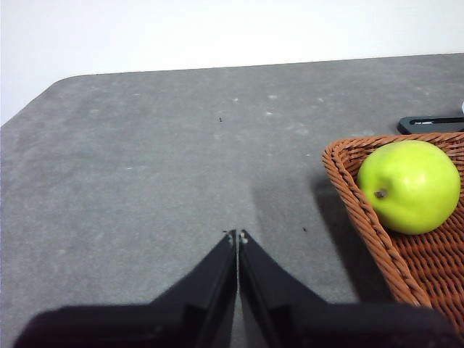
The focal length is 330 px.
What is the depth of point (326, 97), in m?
0.552
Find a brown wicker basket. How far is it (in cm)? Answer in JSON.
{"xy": [421, 266], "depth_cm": 24.2}
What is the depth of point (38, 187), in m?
0.363
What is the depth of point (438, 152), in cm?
24.7
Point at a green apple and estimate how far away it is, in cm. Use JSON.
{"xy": [408, 179], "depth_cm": 23.1}
